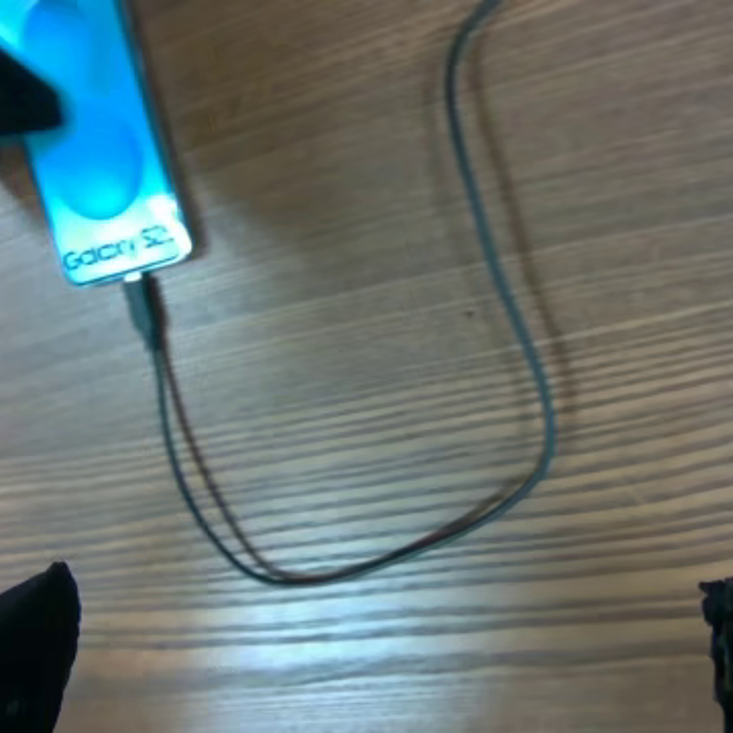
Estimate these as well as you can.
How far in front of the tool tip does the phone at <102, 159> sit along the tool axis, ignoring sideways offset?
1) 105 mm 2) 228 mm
2) 228 mm
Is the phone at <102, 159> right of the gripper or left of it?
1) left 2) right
1) left
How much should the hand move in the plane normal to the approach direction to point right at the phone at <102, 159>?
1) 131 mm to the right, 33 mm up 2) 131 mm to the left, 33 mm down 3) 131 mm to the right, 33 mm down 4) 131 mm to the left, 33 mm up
4) 131 mm to the left, 33 mm up
